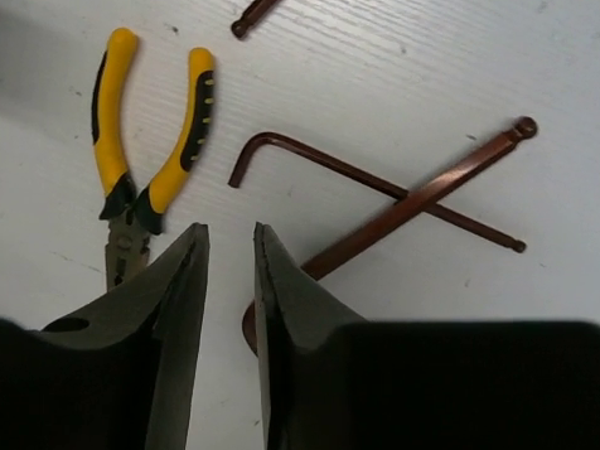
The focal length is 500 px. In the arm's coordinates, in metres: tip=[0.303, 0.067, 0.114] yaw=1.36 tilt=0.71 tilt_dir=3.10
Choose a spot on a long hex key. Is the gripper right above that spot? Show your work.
Long hex key: pixel (277, 140)
Spot straight below the gripper: (269, 174)
Error right in the picture ≈ 0.005 m
Error up in the picture ≈ 0.018 m
Picture right, in the arm's axes = (cos(yaw), sin(yaw)) = (cos(1.36), sin(1.36)) = (0.209, 0.978)
Picture up, in the arm's axes = (-sin(yaw), cos(yaw)) = (-0.978, 0.209)
Move = error right × picture right + error up × picture up = 0.005 × (0.209, 0.978) + 0.018 × (-0.978, 0.209) = (-0.017, 0.009) m
Goal = tip + move = (0.303, 0.067) + (-0.017, 0.009) = (0.286, 0.076) m
Length of the move = √((-0.017)² + 0.009²) = 0.019 m
Lined up (within 0.02 m)? 0.019 < 0.02, so yes
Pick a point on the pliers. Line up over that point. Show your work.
Pliers: pixel (134, 217)
Spot straight below the gripper: (269, 174)
Error right in the picture ≈ -0.069 m
Error up in the picture ≈ -0.024 m
Picture right, in the arm's axes = (cos(yaw), sin(yaw)) = (cos(1.36), sin(1.36)) = (0.209, 0.978)
Picture up, in the arm's axes = (-sin(yaw), cos(yaw)) = (-0.978, 0.209)
Move = error right × picture right + error up × picture up = -0.069 × (0.209, 0.978) + (-0.024) × (-0.978, 0.209) = (0.009, -0.072) m
Goal = tip + move = (0.303, 0.067) + (0.009, -0.072) = (0.312, -0.005) m
Length of the move = √(0.009² + (-0.072)²) = 0.073 m
Lined up to begin with (within 0.02 m)? 0.073 ≥ 0.02, so no
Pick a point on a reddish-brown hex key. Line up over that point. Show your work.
Reddish-brown hex key: pixel (504, 144)
Spot straight below the gripper: (269, 174)
Error right in the picture ≈ 0.107 m
Error up in the picture ≈ 0.020 m
Picture right, in the arm's axes = (cos(yaw), sin(yaw)) = (cos(1.36), sin(1.36)) = (0.209, 0.978)
Picture up, in the arm's axes = (-sin(yaw), cos(yaw)) = (-0.978, 0.209)
Move = error right × picture right + error up × picture up = 0.107 × (0.209, 0.978) + 0.020 × (-0.978, 0.209) = (0.003, 0.109) m
Goal = tip + move = (0.303, 0.067) + (0.003, 0.109) = (0.306, 0.176) m
Length of the move = √(0.003² + 0.109²) = 0.109 m
Lined up to begin with (within 0.02 m)? 0.109 ≥ 0.02, so no
